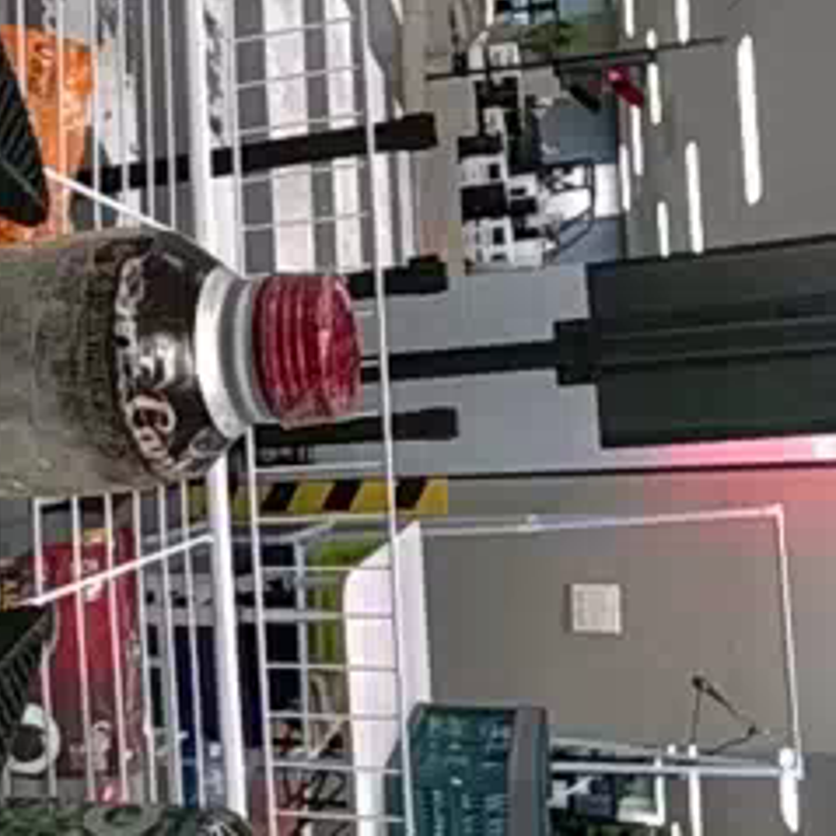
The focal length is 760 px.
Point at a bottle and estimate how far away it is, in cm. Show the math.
Location: (57, 369)
Edges: (84, 236), (104, 491)
Apparent size = sqrt((104 - 84)**2 + (491 - 236)**2) = 256 px
Real size ~ 6.1 cm
Depth = focal length * real size / apparent size = 760 * 6.1 / 256 = 18.1 cm
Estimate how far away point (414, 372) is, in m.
1.341
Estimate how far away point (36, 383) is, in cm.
16.8
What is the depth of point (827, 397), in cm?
121.6
